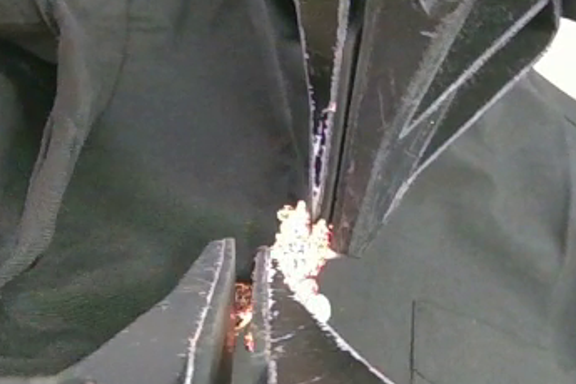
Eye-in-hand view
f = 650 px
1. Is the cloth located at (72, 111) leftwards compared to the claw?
yes
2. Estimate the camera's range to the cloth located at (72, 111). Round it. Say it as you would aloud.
nine inches
